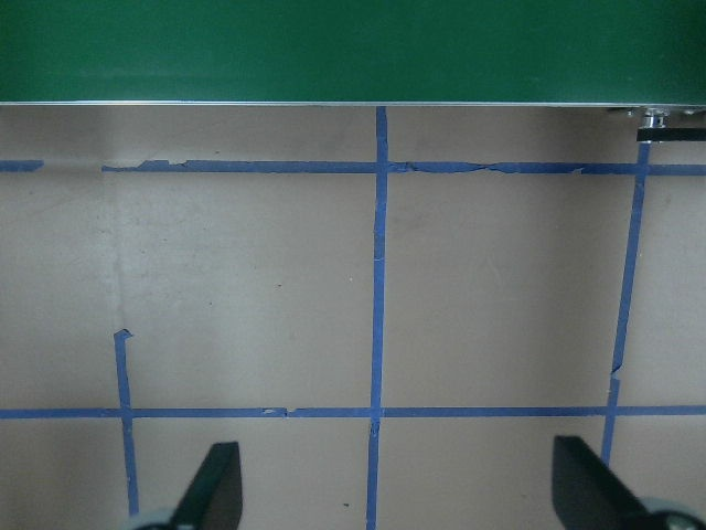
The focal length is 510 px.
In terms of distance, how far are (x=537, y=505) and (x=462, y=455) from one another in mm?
102

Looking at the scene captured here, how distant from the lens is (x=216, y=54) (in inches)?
14.57

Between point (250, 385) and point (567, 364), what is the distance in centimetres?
31.4

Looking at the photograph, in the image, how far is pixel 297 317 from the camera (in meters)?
0.49

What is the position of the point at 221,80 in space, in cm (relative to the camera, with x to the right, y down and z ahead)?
(-10.0, -13.5, 37.3)

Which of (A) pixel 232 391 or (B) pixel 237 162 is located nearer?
(B) pixel 237 162

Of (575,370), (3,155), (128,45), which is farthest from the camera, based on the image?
(575,370)

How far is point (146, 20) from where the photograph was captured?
14.35 inches

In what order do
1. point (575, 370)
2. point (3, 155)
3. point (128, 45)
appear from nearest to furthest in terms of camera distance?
point (128, 45)
point (3, 155)
point (575, 370)

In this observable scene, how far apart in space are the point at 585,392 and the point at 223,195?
0.40 m

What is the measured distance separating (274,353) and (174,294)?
109mm

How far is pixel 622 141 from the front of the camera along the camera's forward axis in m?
0.46

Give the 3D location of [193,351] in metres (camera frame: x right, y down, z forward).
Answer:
(-0.158, 0.084, 0.493)

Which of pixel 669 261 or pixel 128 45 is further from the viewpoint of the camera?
pixel 669 261

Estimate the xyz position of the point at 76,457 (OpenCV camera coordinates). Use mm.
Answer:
(-283, 195, 513)

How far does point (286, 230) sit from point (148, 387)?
208 millimetres

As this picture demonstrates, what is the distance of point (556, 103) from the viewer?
0.38 m

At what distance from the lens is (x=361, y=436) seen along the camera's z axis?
51.6cm

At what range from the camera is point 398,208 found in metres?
0.47

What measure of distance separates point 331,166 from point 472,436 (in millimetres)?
305

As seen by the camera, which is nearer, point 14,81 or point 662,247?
point 14,81

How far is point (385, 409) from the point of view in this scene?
0.51m

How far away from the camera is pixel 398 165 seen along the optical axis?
0.46 metres
